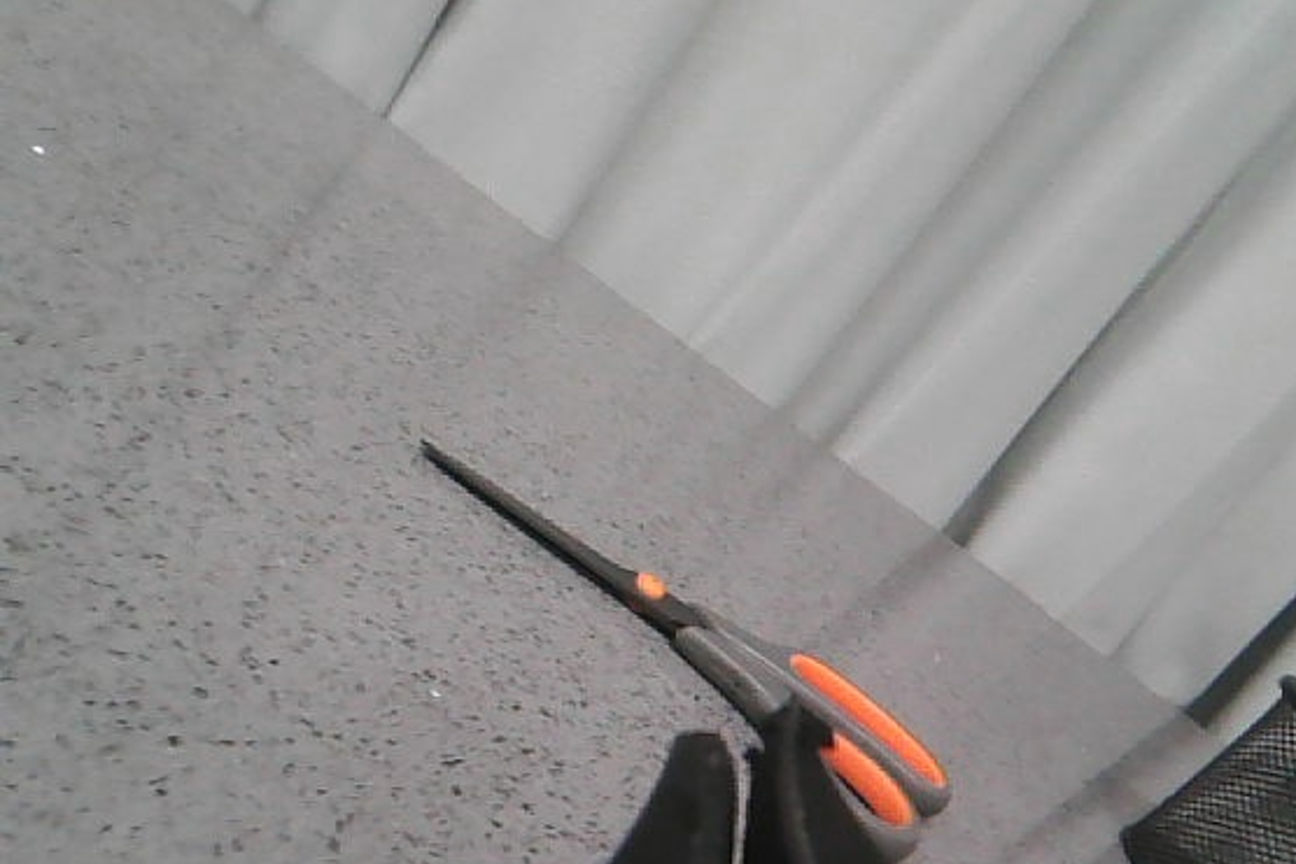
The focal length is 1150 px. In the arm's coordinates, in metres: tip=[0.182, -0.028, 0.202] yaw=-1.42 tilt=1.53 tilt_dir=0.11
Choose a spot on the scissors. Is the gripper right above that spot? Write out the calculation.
Scissors: pixel (889, 774)
Going straight down, the gripper lands: below the image
Error right in the image ≈ 0.131 m
Error up in the image ≈ 0.200 m
Image right, in the arm's axes = (cos(yaw), sin(yaw)) = (cos(-1.42), sin(-1.42)) = (0.150, -0.989)
Image up, in the arm's axes = (-sin(yaw), cos(yaw)) = (0.989, 0.150)
Move = error right × image right + error up × image up = 0.131 × (0.150, -0.989) + 0.200 × (0.989, 0.150) = (0.217, -0.100) m
Goal = tip + move = (0.182, -0.028) + (0.217, -0.100) = (0.399, -0.128) m
Distance to move = √(0.217² + (-0.100)²) = 0.239 m
Lined up (within 0.02 m)? 0.239 ≥ 0.02, so no
